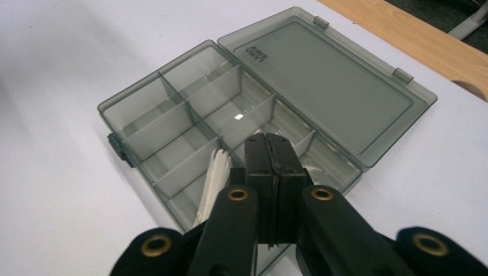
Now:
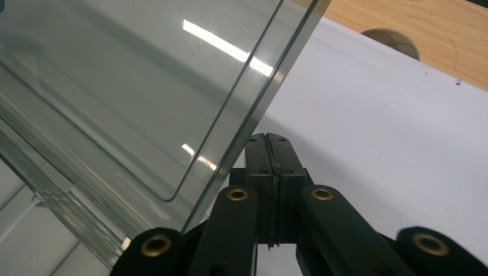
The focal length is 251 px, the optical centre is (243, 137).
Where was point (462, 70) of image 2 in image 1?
out of view
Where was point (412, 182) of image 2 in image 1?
[480, 169]
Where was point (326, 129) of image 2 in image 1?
[428, 132]
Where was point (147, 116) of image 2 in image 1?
[319, 105]
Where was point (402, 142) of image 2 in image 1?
[475, 147]
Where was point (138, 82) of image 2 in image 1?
[312, 84]
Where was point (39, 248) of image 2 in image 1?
hidden
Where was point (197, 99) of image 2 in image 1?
[349, 101]
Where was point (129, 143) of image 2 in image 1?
[309, 117]
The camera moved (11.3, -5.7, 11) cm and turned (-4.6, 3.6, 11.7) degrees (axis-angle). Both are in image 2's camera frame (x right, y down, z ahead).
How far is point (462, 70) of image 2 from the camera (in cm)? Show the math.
In image 1: out of view, so can't triangulate
Estimated depth ~ 17.7 cm
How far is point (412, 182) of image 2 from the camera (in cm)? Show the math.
In image 1: (480, 169)
Lens distortion: small
Corrected for the turn = (480, 169) rotated by (4.6, -3.6, -11.7) degrees = (451, 103)
Shift in y = 103 - 182 = -79 px
Pixels from centre = 103 - 137 = -34 px
Depth = (focal length * move down - pixels from centre * move ahead) / shift = (251 * (-5.7) - (-34) * 11) / (-79) = (-1430.7 - (-374)) / (-79) = -1056.7 / (-79) = 13.4 cm
